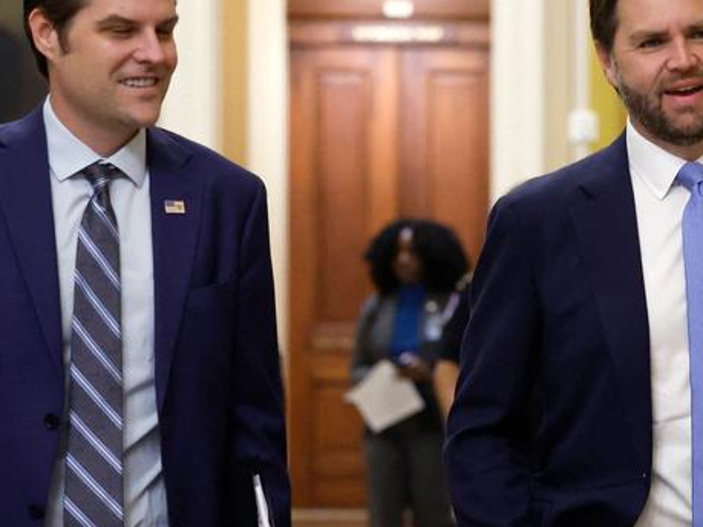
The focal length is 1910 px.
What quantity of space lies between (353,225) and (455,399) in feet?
32.9

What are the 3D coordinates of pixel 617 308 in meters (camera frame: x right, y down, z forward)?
(0.40, 0.07, 2.84)

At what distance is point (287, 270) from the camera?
12971mm

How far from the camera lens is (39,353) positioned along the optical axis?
9.23 feet

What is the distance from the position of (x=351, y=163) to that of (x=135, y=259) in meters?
10.2

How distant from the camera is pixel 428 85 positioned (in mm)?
13044

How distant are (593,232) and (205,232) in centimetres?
60

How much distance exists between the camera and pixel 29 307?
2.83 meters

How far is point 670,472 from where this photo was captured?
9.17ft

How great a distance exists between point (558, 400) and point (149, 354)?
2.05ft

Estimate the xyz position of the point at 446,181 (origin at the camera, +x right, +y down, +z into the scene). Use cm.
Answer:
(65, -56, 1302)

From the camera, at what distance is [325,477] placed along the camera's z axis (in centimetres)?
1297

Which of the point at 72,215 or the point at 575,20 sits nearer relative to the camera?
the point at 72,215

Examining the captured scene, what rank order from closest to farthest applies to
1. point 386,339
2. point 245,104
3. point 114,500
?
point 114,500
point 386,339
point 245,104

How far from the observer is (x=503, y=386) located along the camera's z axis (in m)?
2.96

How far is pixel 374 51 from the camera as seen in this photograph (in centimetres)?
1298

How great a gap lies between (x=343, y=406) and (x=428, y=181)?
1.64 metres

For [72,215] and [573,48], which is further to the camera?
[573,48]

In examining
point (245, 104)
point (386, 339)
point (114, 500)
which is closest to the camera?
point (114, 500)

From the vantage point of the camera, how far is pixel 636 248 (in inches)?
114

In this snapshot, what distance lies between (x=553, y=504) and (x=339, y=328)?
10089mm

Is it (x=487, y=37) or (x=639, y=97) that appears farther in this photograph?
(x=487, y=37)

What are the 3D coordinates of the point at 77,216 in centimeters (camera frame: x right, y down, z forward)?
(-42, -7, 293)
